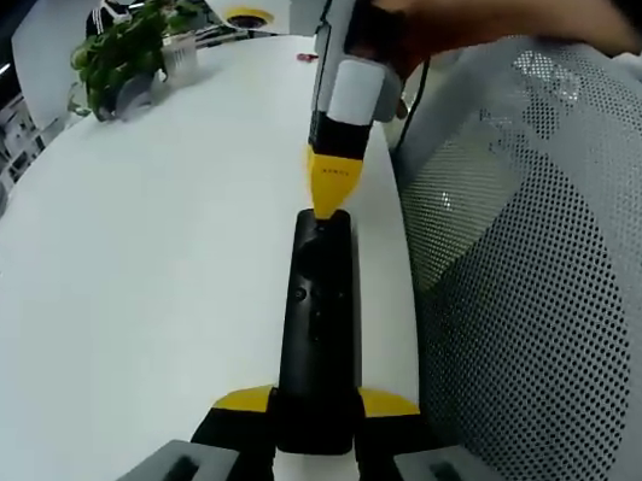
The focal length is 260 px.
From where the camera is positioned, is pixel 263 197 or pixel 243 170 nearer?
pixel 263 197

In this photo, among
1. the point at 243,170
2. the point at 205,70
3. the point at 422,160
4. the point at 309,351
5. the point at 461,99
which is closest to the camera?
the point at 309,351

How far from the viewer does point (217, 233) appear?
0.612 feet

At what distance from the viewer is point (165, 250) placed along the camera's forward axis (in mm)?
177

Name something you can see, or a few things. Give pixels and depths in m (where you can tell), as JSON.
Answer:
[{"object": "potted green plant", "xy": [123, 54]}, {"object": "white table", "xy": [159, 254], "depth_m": 0.174}, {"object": "long black remote control", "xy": [316, 314], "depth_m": 0.125}]

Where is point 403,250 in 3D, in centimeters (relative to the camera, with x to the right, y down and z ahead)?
(5.9, 0.6, 17.5)

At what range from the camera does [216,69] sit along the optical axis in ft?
1.82

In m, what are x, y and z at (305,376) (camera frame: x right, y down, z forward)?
(-0.007, 0.063, 0.106)

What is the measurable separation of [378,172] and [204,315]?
0.618ft

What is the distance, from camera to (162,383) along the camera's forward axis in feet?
0.38

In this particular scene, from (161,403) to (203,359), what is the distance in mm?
43

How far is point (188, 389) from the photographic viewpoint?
0.12m

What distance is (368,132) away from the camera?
11.7cm

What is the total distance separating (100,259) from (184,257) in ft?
0.33

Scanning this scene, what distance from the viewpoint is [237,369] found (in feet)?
0.41

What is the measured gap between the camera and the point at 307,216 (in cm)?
16.7

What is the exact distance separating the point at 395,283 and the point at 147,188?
26.0cm

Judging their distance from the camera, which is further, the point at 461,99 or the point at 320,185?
the point at 461,99
